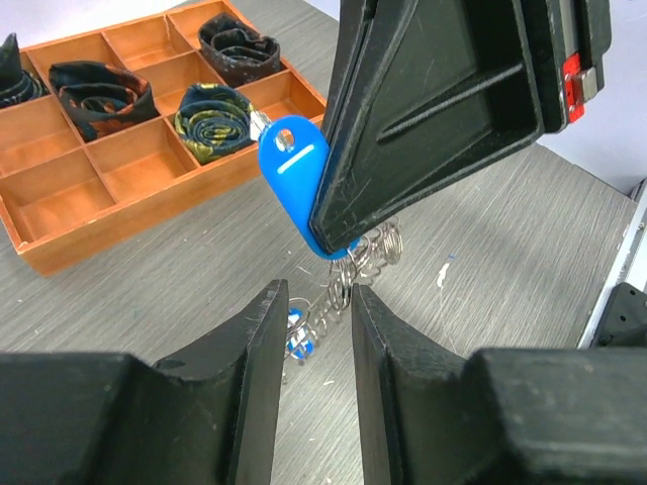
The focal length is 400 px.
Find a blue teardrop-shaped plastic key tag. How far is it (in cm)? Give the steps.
Location: (293, 171)
Edge pixels: (286, 116), (310, 248)
Span in the image = sqrt((310 - 286)**2 + (248 - 116)**2) = 134 px
Real span ~ 4.0 cm
Depth = focal length * real span / span in the image = 400 * 4.0 / 134 = 11.9 cm
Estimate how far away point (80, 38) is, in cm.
46.7
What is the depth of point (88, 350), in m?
0.343
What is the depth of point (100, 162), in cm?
41.3
